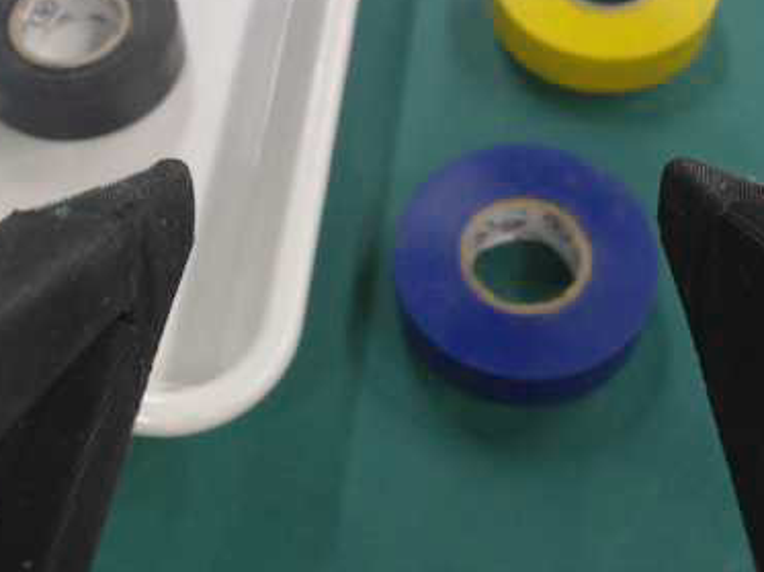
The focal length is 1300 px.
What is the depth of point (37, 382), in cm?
12.0
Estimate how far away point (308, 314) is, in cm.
37.7
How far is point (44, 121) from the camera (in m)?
0.398
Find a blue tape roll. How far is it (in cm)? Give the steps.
Location: (517, 353)
Edge pixels: (404, 214), (640, 332)
Apparent size = sqrt((640 - 404)^2 + (332 - 214)^2) = 264 px
Actual size ≈ 7.4 cm
Depth = focal length * actual size / apparent size = 1300 * 7.4 / 264 = 36.4 cm
